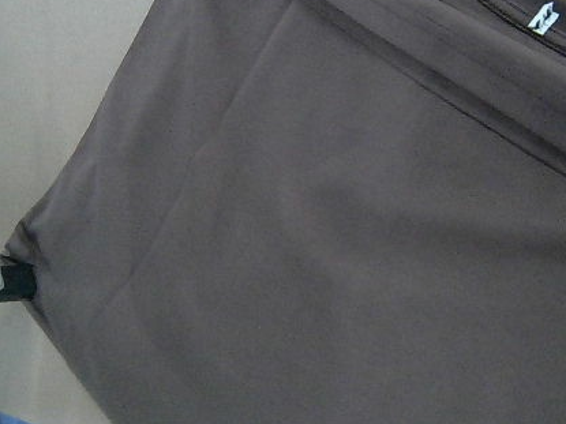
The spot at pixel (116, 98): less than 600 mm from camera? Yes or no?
yes
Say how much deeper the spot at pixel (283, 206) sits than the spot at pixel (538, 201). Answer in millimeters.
67
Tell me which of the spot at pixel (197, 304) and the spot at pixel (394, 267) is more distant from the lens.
spot at pixel (197, 304)
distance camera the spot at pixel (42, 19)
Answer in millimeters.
480
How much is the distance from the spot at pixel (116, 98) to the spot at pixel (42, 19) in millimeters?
109
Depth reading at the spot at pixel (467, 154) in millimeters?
306
